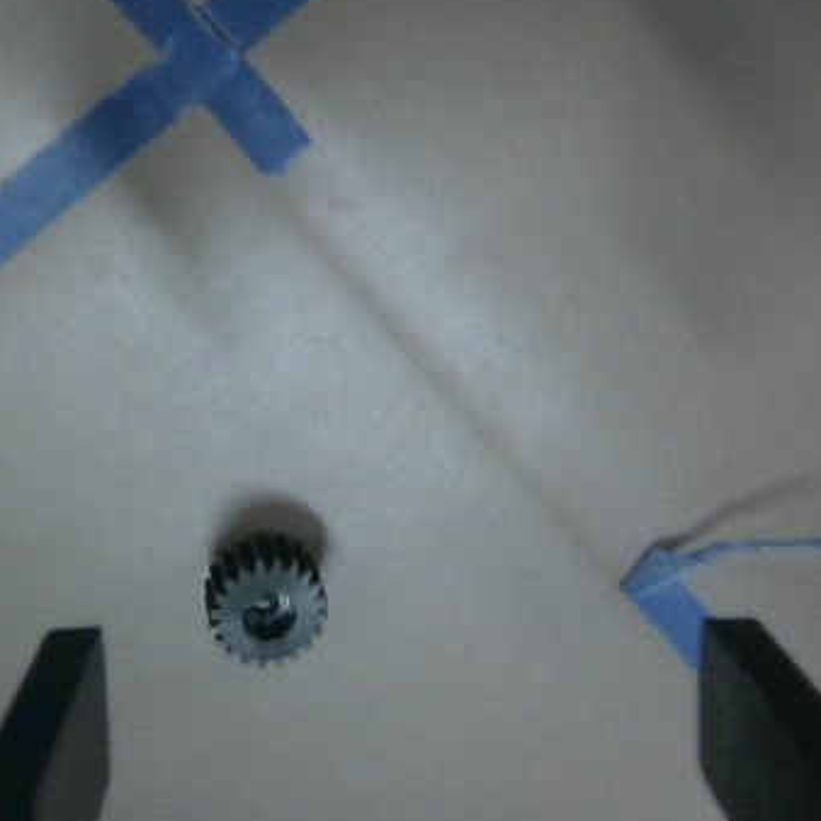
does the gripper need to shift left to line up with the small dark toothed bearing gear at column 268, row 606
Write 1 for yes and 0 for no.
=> 1
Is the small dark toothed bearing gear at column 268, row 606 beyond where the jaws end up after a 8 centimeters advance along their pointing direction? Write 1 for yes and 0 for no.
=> 0
